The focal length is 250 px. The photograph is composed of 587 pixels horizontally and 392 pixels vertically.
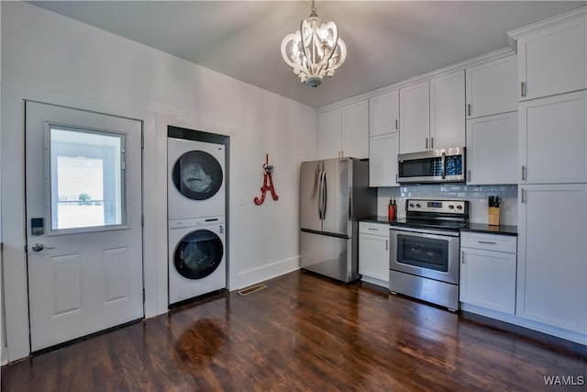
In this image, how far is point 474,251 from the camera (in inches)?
106

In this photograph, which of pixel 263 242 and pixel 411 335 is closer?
pixel 411 335

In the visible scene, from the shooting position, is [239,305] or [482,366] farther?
[239,305]

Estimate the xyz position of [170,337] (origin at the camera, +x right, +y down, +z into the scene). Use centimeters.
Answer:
(-113, 129, 232)

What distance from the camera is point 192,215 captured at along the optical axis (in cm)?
305

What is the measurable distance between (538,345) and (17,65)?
4865 millimetres

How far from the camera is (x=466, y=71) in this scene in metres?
2.96

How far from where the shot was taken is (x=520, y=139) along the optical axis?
2.45 m

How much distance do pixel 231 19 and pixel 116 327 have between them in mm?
3047

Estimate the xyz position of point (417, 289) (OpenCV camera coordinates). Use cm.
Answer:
(150, 113, 306)

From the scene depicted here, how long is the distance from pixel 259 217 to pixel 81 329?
7.21ft

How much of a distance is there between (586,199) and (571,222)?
0.71ft

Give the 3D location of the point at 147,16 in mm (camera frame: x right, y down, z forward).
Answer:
(-1253, -1540, 2172)

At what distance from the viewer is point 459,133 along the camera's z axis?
3051 millimetres

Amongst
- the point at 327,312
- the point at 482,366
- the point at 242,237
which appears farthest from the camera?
the point at 242,237

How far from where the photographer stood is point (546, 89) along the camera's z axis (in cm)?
231

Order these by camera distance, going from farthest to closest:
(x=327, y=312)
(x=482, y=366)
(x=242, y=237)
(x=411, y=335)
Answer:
1. (x=242, y=237)
2. (x=327, y=312)
3. (x=411, y=335)
4. (x=482, y=366)

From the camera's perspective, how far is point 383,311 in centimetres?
280

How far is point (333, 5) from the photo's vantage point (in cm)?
201

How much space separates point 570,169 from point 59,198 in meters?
4.43

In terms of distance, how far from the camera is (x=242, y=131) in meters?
3.49

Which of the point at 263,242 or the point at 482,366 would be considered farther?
the point at 263,242

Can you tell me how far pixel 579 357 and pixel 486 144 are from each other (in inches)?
80.6
